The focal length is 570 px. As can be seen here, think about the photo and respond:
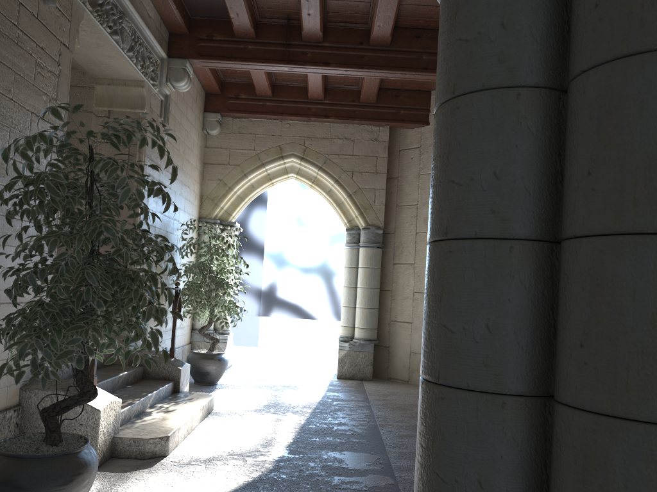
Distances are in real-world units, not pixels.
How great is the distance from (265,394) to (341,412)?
36.3 inches

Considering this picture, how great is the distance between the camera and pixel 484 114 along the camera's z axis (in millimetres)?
877

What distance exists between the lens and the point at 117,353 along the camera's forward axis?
7.26 ft

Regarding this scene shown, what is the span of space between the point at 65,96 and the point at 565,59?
302 cm

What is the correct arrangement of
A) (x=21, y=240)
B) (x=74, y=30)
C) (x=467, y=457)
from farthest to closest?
1. (x=74, y=30)
2. (x=21, y=240)
3. (x=467, y=457)

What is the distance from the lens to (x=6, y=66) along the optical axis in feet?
8.54

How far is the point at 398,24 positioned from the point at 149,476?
4.10 meters

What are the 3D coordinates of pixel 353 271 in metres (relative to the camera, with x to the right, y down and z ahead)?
(0.29, -0.01, 6.66)

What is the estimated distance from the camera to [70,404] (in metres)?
2.16

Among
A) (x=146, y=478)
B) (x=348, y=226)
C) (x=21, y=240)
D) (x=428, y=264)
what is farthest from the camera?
(x=348, y=226)

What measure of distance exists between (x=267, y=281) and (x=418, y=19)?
4.55 metres

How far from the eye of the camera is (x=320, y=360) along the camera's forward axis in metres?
8.07

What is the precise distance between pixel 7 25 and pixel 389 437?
10.5 ft

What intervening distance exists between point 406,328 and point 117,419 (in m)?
3.94

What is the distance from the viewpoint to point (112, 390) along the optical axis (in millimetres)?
3828

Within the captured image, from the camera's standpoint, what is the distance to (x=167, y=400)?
13.6 feet

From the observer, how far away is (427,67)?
4.97 meters

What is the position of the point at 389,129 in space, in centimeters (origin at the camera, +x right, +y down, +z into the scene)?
(70, -166, 659)

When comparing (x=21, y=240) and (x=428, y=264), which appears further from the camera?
(x=21, y=240)

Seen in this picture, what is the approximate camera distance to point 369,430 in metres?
4.05

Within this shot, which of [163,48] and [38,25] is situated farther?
[163,48]

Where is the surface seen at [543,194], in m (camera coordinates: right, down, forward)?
(0.32, -0.12, 0.85)
